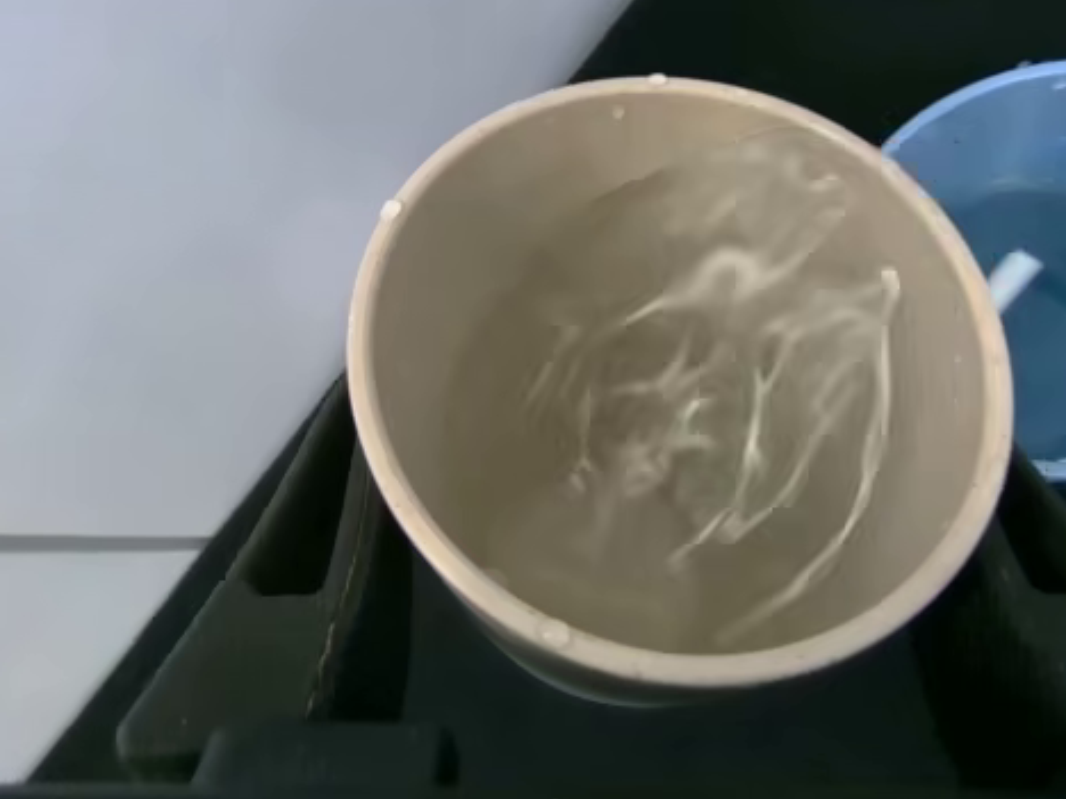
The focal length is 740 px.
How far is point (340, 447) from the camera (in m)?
0.10
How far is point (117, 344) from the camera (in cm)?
24.1
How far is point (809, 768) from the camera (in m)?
0.20
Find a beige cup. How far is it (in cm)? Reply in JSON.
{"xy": [586, 135], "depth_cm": 10.1}
